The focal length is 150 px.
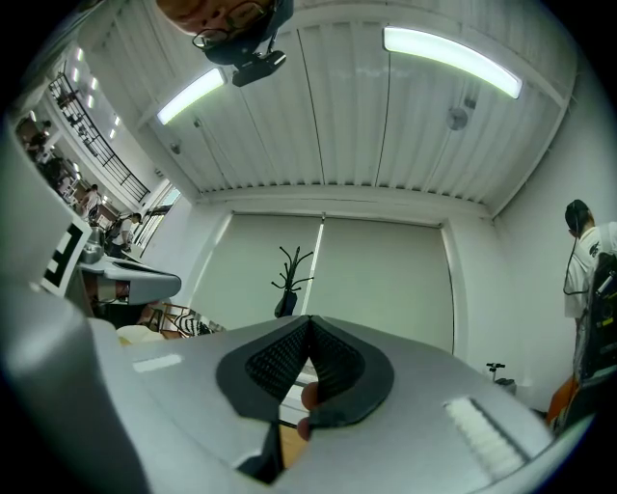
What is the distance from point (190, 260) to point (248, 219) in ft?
3.771

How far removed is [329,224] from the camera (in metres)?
1.979

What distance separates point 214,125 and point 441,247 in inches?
129.37

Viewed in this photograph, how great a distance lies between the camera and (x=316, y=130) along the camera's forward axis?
1318 millimetres

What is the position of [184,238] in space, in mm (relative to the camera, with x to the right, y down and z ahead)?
(-2309, -97, 2174)

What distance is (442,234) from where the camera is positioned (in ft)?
5.150

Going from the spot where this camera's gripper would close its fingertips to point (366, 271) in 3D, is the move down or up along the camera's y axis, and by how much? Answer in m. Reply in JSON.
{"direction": "down", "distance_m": 0.257}

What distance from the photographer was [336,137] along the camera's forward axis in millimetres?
1343

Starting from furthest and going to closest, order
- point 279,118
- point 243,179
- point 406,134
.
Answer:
1. point 243,179
2. point 279,118
3. point 406,134

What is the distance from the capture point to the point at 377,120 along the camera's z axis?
1074 mm

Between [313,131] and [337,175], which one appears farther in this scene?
[337,175]

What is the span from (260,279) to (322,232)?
1.008 metres

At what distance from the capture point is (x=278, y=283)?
1.683 meters

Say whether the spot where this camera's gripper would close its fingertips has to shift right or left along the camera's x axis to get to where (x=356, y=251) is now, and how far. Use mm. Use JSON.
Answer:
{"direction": "right", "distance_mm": 555}

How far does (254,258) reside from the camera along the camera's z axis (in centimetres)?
192.5

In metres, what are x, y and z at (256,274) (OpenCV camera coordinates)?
(-0.694, 0.393, 1.792)

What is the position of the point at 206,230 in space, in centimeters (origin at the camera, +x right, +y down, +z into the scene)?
(-175.5, -23.6, 214.7)

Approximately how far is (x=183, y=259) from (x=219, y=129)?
201.4 centimetres

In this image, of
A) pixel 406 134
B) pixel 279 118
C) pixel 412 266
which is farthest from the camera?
pixel 412 266

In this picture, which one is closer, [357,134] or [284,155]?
[357,134]

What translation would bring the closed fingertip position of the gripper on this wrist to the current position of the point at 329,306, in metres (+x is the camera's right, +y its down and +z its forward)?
(0.201, 0.604, 1.351)

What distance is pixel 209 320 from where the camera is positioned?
1605mm

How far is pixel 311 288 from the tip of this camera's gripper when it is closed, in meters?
1.544

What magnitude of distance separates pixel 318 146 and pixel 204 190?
255.1cm

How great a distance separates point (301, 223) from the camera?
2.074 metres

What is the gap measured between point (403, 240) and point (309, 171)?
1.509 m

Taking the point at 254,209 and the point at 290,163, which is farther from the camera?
the point at 254,209
